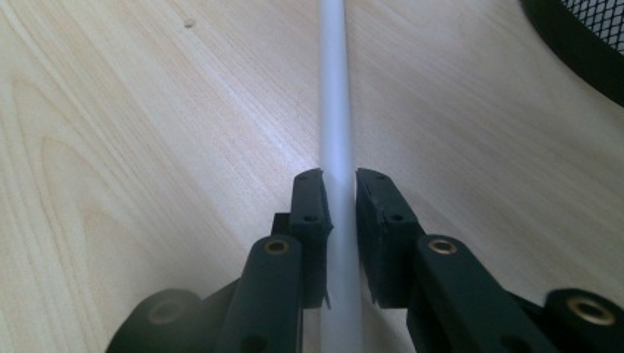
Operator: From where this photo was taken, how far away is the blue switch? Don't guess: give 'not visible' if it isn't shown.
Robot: not visible
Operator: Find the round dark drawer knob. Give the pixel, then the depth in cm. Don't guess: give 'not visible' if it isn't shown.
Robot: not visible
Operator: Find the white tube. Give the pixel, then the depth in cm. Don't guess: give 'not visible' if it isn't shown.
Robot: x=336, y=133, 11 centimetres
